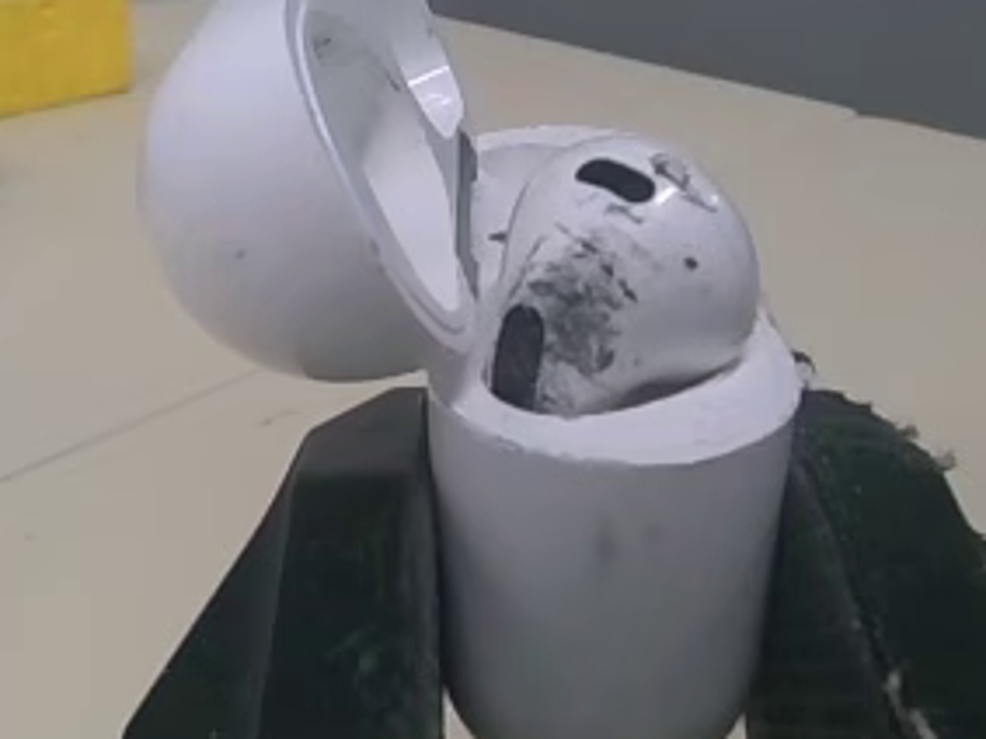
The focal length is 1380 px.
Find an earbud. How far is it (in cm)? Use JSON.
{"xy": [628, 291], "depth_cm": 7.0}
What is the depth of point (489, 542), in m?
0.073
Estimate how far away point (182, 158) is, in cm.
7.0
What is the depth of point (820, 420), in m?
0.080
